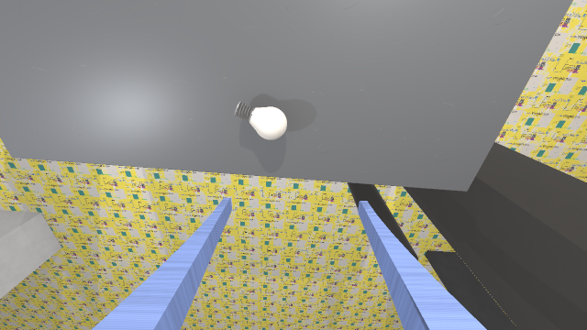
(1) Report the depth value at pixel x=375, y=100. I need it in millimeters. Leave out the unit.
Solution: 358
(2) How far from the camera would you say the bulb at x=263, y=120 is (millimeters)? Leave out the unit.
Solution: 325
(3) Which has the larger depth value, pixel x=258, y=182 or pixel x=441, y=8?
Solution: pixel x=258, y=182
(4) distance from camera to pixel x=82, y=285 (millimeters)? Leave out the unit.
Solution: 1659
